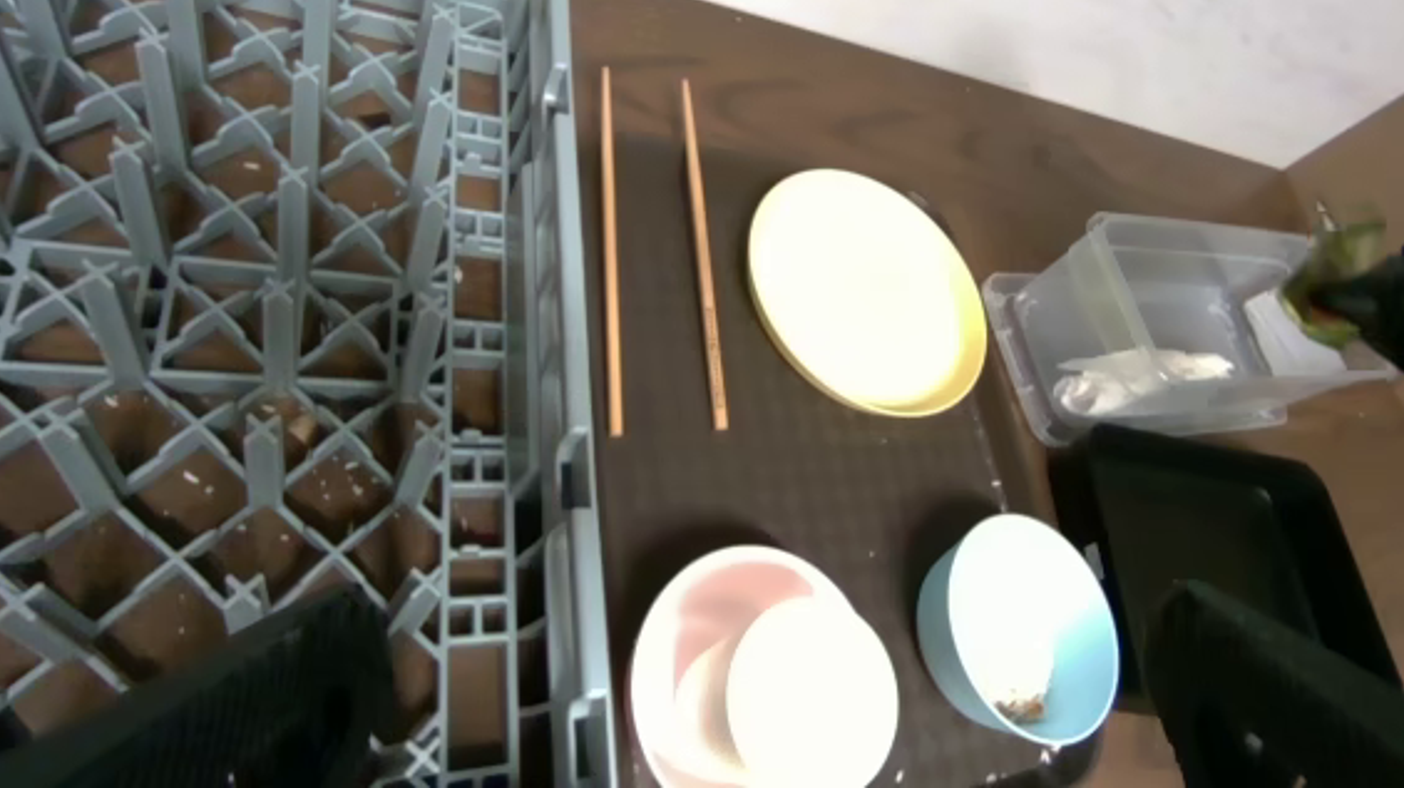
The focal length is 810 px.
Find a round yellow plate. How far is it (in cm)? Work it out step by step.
Location: (863, 289)
Edge pixels: (765, 196), (963, 395)
Size in the image = √((963 − 765)² + (395 − 196)²) = 281 px
Physical size ≈ 18.5 cm
Depth = focal length × physical size ÷ size in the image = 810 × 18.5 ÷ 281 = 53.3 cm
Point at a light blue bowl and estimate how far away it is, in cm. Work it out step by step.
Location: (1017, 568)
Edge pixels: (944, 556), (1104, 716)
Size in the image = √((1104 − 944)² + (716 − 556)²) = 226 px
Physical size ≈ 12.6 cm
Depth = focal length × physical size ÷ size in the image = 810 × 12.6 ÷ 226 = 45.2 cm
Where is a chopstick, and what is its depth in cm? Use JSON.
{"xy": [692, 152], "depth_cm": 51.7}
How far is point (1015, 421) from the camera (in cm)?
56.7
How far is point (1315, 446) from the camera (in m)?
0.739
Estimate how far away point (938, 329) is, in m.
0.567
